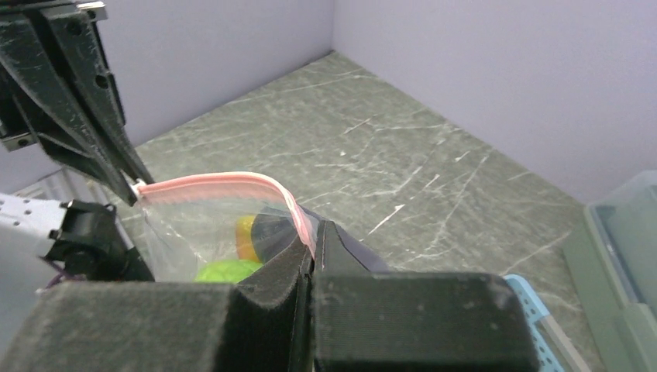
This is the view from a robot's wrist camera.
I need the depth offset of the point at 299,53 relative to the point at 416,17, please.
=> Roughly 8.0 inches farther from the camera.
distance camera the point at 301,66
=> About 38.8 inches from the camera.
Is the point at 31,18 nearer to the point the photo was taken from than the point at 308,162? Answer yes or no.
=> yes
Estimate how far from the lens the point at 122,150 is.
=> Its depth is about 8.9 inches.
Say the depth of the point at 259,115.
=> Somewhere near 32.3 inches.
